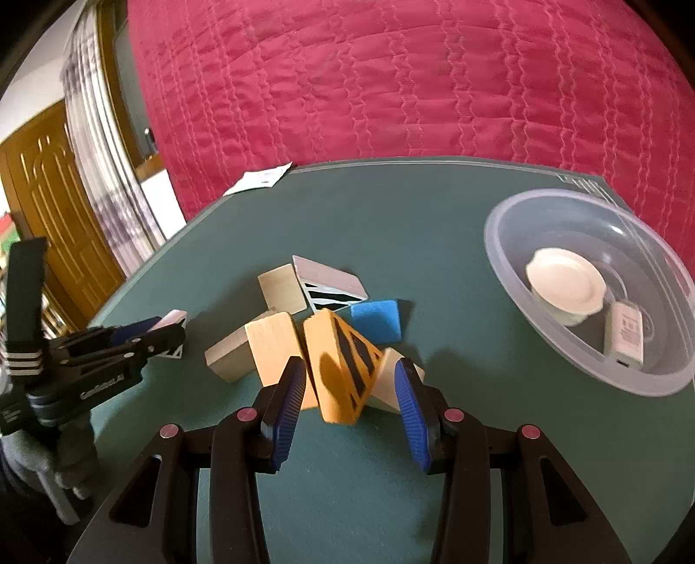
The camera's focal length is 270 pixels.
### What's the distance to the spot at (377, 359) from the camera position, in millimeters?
139 mm.

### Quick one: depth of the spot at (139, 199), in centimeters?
141.8 cm.

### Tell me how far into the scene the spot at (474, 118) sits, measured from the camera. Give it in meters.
0.352 m.

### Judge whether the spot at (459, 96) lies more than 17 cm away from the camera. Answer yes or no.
Yes.

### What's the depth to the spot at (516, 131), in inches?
13.1 in.

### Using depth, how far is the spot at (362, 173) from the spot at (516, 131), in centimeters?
29.2 cm.

